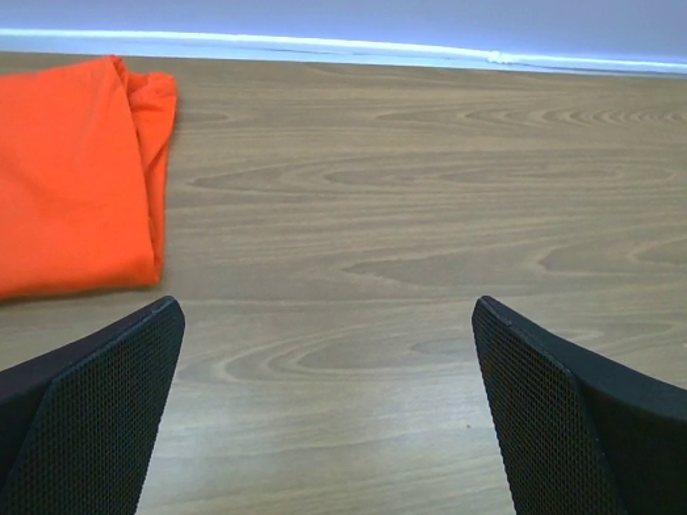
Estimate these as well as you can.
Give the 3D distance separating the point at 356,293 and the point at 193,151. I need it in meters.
Just about 0.20 m.
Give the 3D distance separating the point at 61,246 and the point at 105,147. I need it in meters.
Just about 0.09 m.
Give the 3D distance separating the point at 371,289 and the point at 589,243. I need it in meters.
Just about 0.23 m.
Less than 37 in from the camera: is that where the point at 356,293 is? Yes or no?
Yes.
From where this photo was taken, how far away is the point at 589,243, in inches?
About 20 in.
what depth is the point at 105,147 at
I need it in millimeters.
Depth: 412 mm.
